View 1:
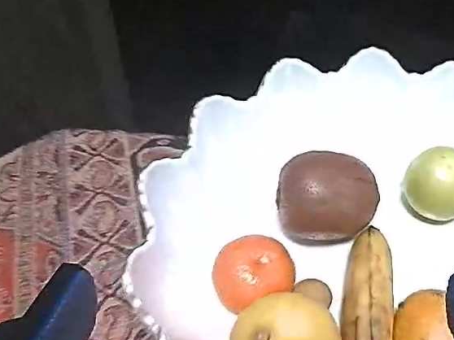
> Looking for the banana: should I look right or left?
Right.
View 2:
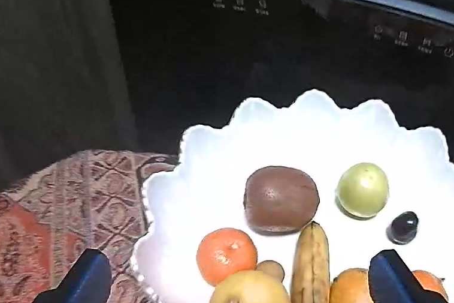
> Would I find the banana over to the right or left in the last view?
Right.
